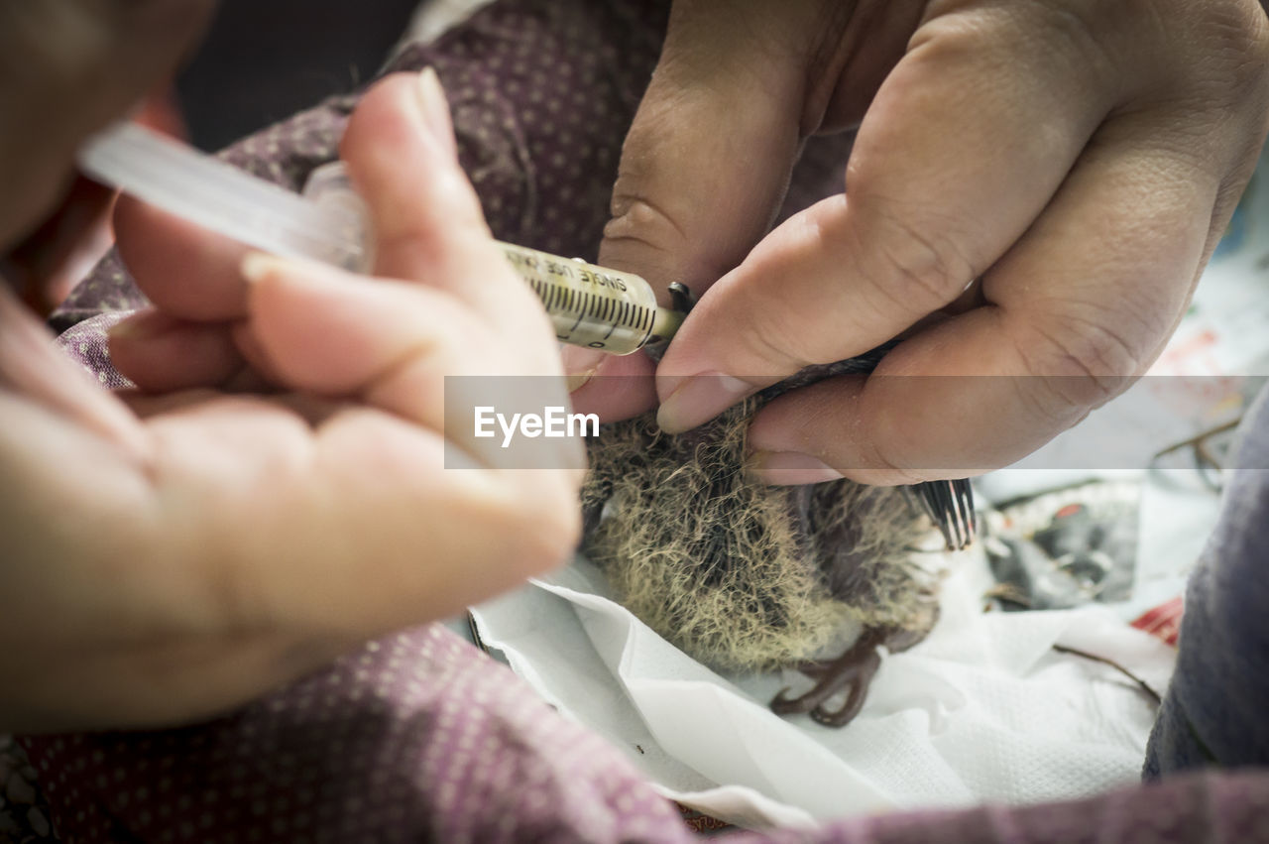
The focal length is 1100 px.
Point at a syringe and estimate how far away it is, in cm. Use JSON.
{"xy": [343, 235], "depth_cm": 15.3}
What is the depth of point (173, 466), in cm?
12.3
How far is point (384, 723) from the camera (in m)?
0.15
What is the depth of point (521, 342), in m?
0.14
